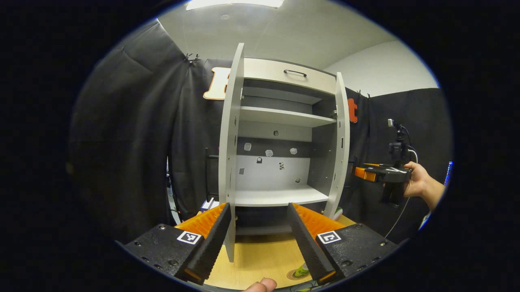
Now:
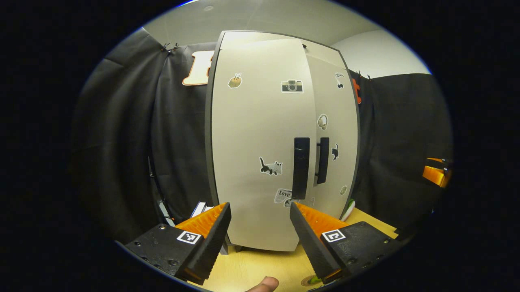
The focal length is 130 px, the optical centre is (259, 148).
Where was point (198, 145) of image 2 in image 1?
[212, 150]
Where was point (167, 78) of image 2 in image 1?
[189, 89]
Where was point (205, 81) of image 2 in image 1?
[223, 97]
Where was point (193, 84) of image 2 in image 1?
[212, 98]
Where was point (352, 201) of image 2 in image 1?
[340, 207]
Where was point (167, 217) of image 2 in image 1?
[174, 210]
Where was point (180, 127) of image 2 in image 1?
[198, 134]
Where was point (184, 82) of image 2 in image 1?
[204, 96]
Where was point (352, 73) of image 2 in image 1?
[350, 93]
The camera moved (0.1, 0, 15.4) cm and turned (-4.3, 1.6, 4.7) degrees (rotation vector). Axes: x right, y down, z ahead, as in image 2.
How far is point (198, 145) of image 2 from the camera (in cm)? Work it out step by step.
In image 1: (212, 150)
Lens distortion: too large to triangulate
Depth ~ 65.9 cm
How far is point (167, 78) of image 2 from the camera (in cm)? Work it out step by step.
In image 1: (189, 89)
Lens distortion: too large to triangulate
Depth ~ 51.8 cm
